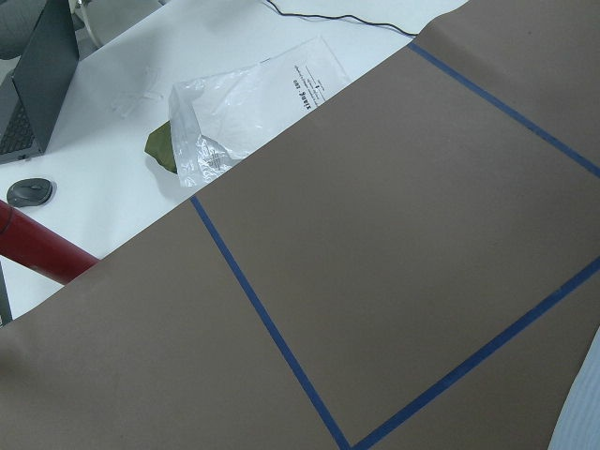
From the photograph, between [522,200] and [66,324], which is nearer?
[522,200]

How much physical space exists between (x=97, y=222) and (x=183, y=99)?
285 mm

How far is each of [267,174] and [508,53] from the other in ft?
1.226

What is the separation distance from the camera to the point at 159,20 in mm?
1076

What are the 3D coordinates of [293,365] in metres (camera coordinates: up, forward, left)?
(-0.152, 0.483, 0.007)

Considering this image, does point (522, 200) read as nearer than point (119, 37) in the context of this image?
Yes

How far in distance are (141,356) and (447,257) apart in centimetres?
38.7

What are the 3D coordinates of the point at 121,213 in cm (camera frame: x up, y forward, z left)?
(2.6, 80.7, 33.1)

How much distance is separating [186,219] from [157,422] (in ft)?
0.867

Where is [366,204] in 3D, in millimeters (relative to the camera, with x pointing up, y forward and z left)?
(29, 552, -83)

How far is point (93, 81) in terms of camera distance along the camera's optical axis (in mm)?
1031

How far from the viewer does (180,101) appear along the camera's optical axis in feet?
2.766

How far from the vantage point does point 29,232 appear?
2.037 ft

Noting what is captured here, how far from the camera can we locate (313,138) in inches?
24.67

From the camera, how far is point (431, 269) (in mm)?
490

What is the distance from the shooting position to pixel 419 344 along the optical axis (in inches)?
17.97

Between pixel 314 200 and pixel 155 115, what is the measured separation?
503mm

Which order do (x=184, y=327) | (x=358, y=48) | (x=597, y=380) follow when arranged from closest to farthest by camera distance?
1. (x=597, y=380)
2. (x=184, y=327)
3. (x=358, y=48)

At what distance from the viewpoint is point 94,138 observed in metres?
0.931

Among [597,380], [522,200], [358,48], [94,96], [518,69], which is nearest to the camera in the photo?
[597,380]

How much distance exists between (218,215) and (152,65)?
572 millimetres

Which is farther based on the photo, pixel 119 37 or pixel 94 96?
pixel 119 37

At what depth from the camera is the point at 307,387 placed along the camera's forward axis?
0.468 metres
